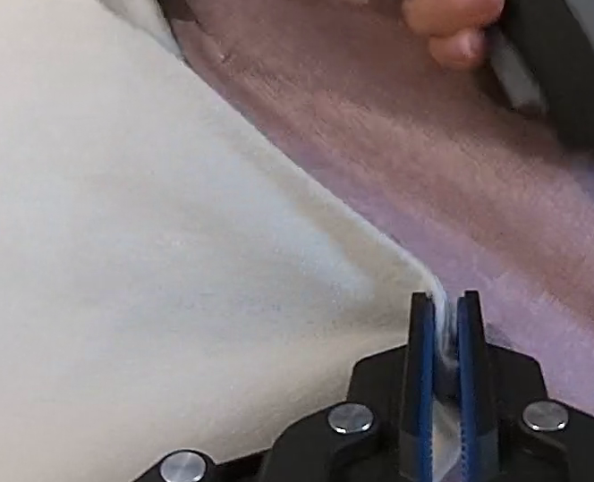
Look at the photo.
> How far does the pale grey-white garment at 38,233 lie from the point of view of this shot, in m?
I'd estimate 0.147 metres.
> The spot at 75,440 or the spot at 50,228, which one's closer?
Pretty sure it's the spot at 75,440.
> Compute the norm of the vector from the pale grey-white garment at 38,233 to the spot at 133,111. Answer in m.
My estimate is 0.045 metres.
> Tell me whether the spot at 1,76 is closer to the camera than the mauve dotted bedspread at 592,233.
No
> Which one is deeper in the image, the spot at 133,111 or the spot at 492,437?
That's the spot at 133,111.
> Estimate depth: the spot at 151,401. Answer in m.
Its depth is about 0.118 metres.
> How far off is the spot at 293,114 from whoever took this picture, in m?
Approximately 0.157 metres.
